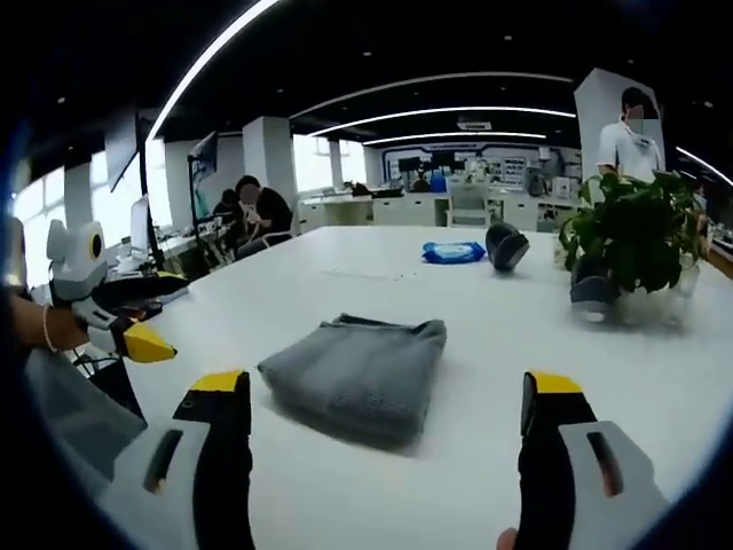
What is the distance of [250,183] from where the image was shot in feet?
6.599

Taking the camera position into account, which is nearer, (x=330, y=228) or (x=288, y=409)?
(x=288, y=409)

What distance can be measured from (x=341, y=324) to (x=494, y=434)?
0.825 feet

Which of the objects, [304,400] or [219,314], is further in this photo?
[219,314]

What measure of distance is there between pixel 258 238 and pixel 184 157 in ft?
11.586

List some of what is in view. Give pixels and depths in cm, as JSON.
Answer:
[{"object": "white desk", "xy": [481, 344], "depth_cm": 32.5}]

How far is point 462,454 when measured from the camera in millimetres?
170

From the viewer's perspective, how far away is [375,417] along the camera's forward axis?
0.635 ft

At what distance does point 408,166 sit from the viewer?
5.593 metres

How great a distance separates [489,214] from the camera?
249.1cm

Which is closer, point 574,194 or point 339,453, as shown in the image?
point 339,453

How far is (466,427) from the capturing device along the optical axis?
0.199 m

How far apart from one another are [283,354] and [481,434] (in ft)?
0.817

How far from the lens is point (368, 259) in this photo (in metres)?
0.735

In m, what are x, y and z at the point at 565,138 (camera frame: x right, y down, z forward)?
(4.732, -3.297, 4.128)

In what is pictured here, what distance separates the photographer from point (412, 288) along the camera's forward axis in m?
0.525

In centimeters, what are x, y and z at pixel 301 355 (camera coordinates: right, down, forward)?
(-9.6, 10.9, 27.4)

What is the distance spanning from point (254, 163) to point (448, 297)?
16.049ft
